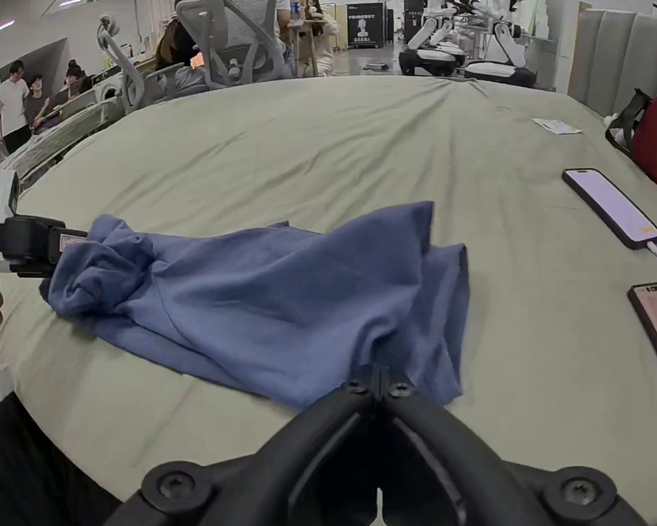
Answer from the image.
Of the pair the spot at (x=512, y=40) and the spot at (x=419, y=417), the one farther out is the spot at (x=512, y=40).
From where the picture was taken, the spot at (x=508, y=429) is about 0.129 meters away.
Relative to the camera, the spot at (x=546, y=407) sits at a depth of 0.131 meters.
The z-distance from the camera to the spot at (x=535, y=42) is 1.968 meters.
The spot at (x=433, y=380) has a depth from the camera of 0.144 meters.
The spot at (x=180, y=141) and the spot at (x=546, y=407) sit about 0.726 meters from each other.
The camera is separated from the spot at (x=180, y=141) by 0.564 meters.
